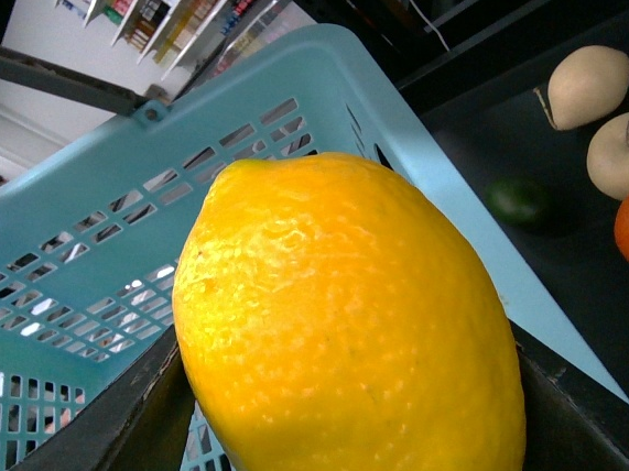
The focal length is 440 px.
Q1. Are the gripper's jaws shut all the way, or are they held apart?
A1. They are held apart, with a yellow fruit-like object between them.

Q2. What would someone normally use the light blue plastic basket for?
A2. It is normally used for holding or carrying things.

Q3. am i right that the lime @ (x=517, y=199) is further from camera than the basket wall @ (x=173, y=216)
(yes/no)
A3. Yes

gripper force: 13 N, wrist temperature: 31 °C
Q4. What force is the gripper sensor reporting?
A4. The gripper force is 13 N.

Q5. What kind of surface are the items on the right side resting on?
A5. They are resting on a dark, flat surface.

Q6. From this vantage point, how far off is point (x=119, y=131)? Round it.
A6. Approx. 9 in

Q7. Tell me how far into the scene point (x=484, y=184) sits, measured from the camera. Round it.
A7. Approx. 23 in

